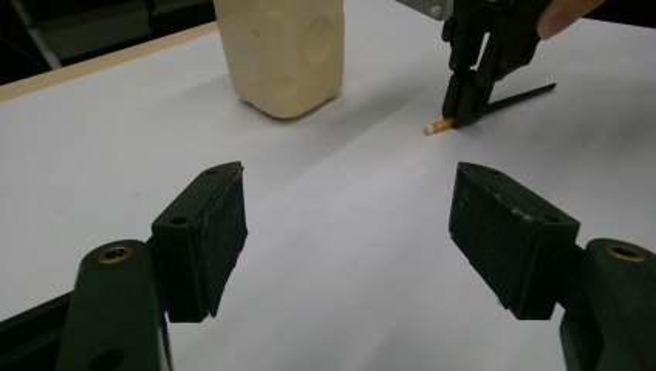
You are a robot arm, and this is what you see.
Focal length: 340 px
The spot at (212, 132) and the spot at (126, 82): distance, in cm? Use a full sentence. distance from the spot at (212, 132) to the spot at (126, 82) is roughly 15.0 centimetres
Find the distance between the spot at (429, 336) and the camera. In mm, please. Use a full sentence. The spot at (429, 336) has a depth from the camera of 157 millimetres.
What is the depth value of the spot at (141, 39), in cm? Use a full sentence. The z-distance from the camera to the spot at (141, 39) is 149.6 centimetres.
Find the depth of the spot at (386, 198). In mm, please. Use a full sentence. The z-distance from the camera to the spot at (386, 198) is 222 millimetres.
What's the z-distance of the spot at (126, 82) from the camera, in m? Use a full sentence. The camera sees the spot at (126, 82) at a depth of 0.352 metres.
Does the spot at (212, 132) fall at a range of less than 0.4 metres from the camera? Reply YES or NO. YES.
